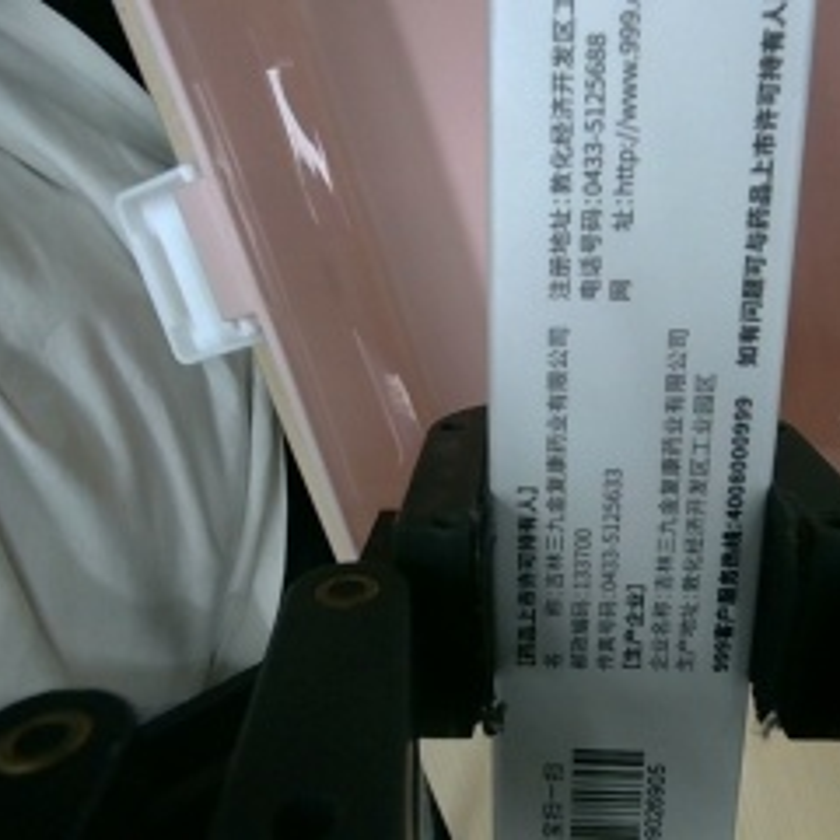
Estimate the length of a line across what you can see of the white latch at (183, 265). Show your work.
True size ≈ 4.5 cm
Endpoints: (150, 183), (219, 351)
Size in pixels = √((219 − 150)² + (351 − 183)²) = 182 px
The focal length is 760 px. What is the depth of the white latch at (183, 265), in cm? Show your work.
Distance from the camera = focal length × true size / size in pixels = 760 × 4.5 / 182 = 18.8 cm
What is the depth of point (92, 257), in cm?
30.7
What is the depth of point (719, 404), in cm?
8.0
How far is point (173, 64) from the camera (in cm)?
16.3
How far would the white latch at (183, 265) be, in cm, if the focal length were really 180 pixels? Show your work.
Distance from the camera = focal length × true size / size in pixels = 180 × 4.5 / 182 = 4.5 cm
